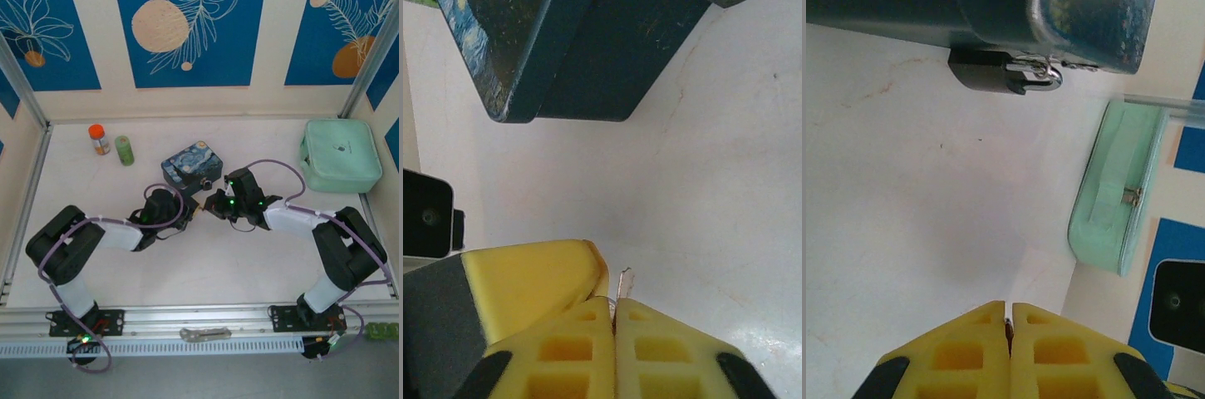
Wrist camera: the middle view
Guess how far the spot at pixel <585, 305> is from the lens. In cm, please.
8.5 centimetres

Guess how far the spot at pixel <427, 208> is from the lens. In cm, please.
16.3 centimetres

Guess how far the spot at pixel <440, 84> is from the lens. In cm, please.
44.0 centimetres

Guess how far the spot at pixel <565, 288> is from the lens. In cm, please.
9.6 centimetres

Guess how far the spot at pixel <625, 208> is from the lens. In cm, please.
19.5 centimetres

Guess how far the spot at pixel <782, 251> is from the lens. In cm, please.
12.8 centimetres

